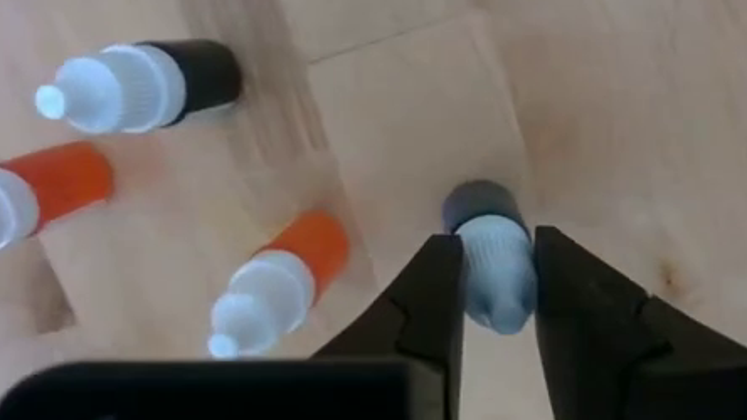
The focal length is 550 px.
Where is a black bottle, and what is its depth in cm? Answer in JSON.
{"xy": [138, 86], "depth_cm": 10.2}
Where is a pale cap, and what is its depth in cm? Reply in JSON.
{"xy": [490, 254], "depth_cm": 10.0}
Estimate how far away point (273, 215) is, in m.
0.14
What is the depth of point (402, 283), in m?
0.08
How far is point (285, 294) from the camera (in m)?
0.11
